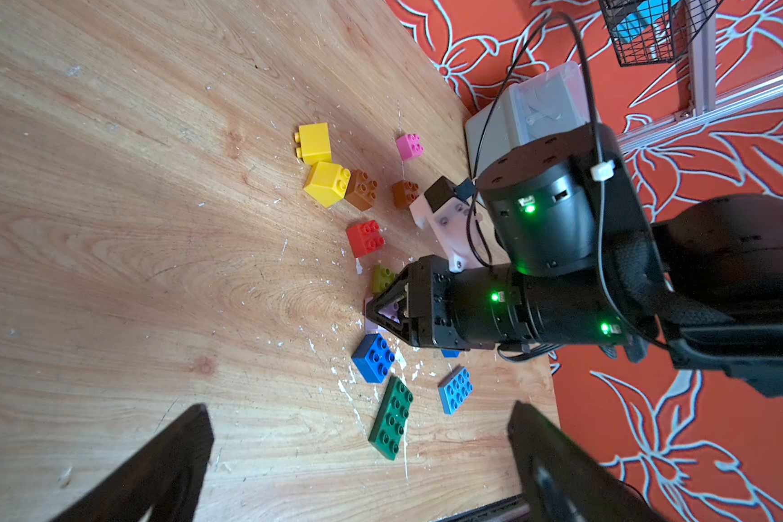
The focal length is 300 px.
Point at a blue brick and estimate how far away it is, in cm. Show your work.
Pixel: (372, 357)
Edge pixels: (358, 369), (389, 349)
Size in the image = sqrt((389 - 358)^2 + (369 - 349)^2) = 37 px
Actual size ≈ 3.8 cm
Distance = focal length * actual size / size in the image = 300 * 3.8 / 37 = 30.8 cm
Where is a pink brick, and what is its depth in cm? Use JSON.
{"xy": [408, 142], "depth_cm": 44.4}
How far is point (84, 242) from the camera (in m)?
0.179
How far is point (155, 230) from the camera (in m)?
0.206
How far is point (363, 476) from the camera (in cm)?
27.5
